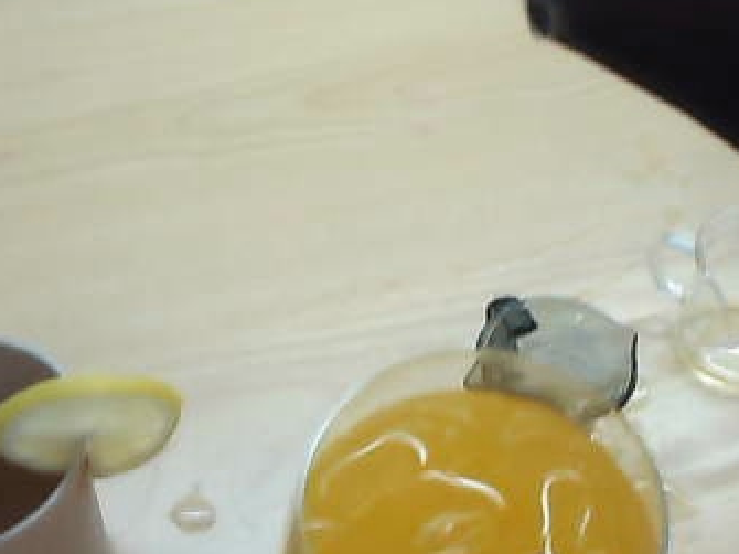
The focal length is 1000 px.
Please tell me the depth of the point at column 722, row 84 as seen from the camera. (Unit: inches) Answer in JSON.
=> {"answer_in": 7.7}
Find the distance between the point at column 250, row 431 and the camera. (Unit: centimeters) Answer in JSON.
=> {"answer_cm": 41.2}
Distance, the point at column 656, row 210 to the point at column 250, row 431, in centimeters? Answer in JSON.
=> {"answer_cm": 23.0}
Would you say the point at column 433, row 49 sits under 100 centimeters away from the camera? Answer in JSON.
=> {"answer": true}
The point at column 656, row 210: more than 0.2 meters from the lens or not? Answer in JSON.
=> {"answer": true}
